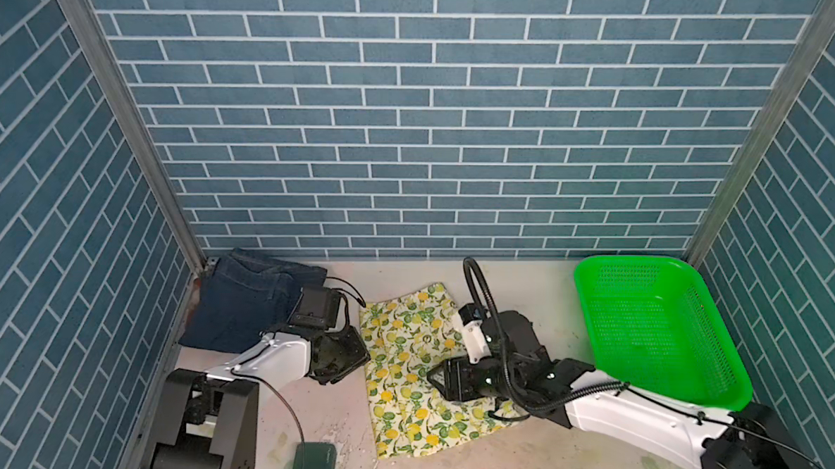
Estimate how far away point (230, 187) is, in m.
1.127
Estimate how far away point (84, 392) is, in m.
0.860
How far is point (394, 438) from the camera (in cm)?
94.0
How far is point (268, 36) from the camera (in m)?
0.882
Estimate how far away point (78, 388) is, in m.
0.844
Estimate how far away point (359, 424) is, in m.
0.967
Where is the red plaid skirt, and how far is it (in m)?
(198, 282), 1.120 m
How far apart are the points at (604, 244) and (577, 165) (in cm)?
24.7
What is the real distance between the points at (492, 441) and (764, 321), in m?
0.597
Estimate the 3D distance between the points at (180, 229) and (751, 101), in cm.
120.4
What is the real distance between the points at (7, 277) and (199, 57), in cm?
47.8
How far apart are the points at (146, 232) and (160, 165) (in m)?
0.141
